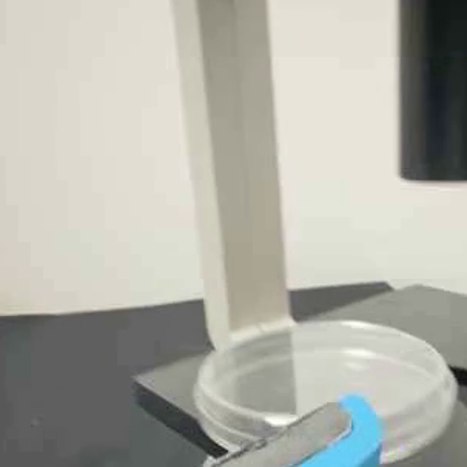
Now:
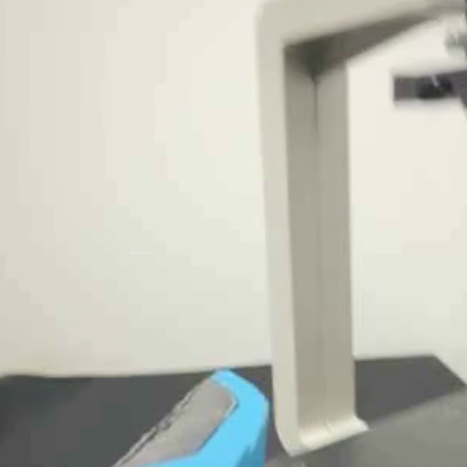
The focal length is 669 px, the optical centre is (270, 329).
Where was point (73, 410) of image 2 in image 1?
[10, 345]
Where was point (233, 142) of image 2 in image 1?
[166, 59]
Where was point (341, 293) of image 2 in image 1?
[268, 188]
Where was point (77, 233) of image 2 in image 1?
[5, 162]
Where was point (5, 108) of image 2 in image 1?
out of view
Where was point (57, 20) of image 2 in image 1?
out of view
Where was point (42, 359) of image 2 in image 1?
out of view
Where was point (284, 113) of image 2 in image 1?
out of view
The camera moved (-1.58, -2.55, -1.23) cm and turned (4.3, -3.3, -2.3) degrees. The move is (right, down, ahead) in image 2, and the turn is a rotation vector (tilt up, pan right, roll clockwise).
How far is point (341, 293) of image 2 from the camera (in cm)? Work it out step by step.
In image 1: (268, 188)
Lens distortion: small
With the camera's turn undone = (268, 188) rotated by (-4.3, 3.3, 2.3) degrees = (311, 240)
Shift in y = 240 - 293 = -53 px
Pixels from centre = 240 - 329 = -89 px
Depth = (focal length · move down - pixels from centre · move ahead) / shift = (669 · (-2.55) - (-89) · (-1.23)) / (-53) = (-1705.95 - 109.47) / (-53) = -1815.42 / (-53) = 34.3 cm
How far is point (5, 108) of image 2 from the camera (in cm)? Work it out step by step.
In image 1: out of view, so can't triangulate
Depth by eye ≈ 72.0 cm
